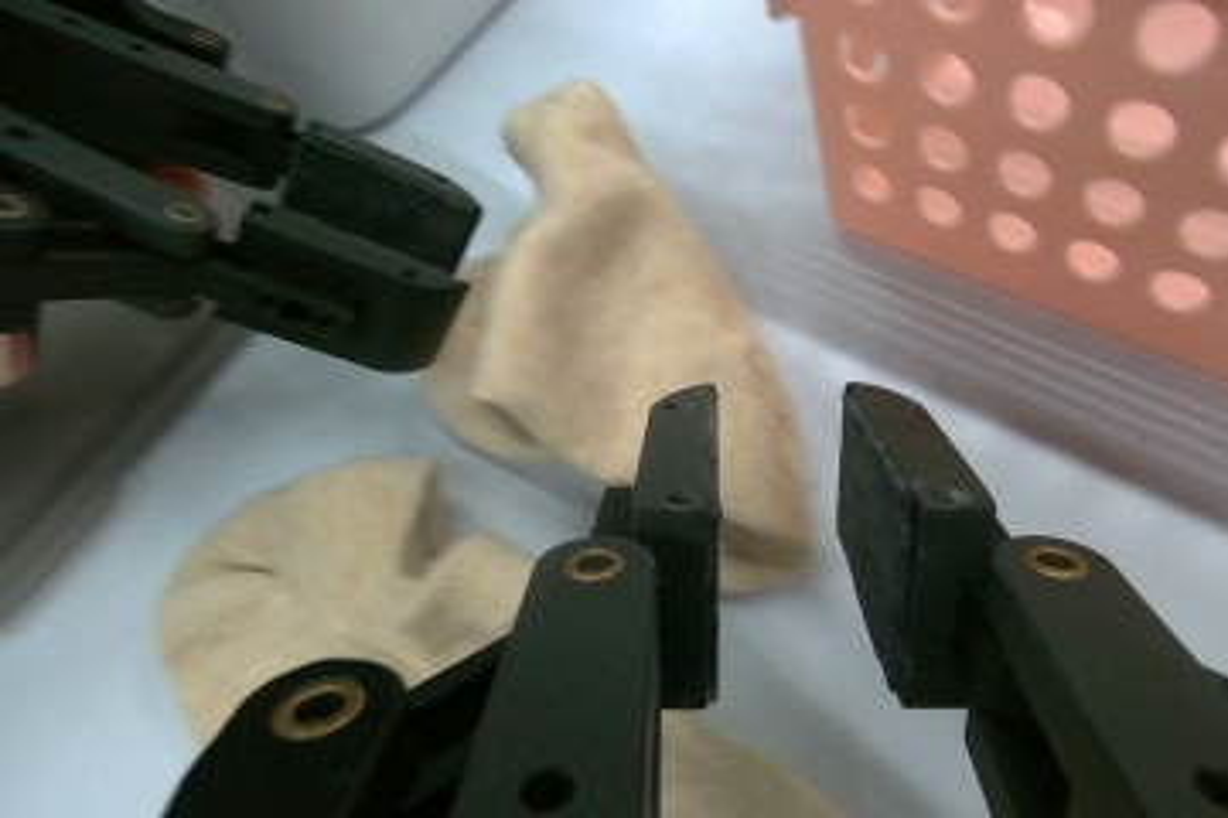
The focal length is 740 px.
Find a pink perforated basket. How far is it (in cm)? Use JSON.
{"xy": [1161, 161], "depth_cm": 10.8}
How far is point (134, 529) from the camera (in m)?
0.175
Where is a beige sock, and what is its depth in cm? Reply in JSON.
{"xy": [605, 322], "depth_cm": 14.2}
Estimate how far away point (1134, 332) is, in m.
0.141
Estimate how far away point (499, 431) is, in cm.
15.9
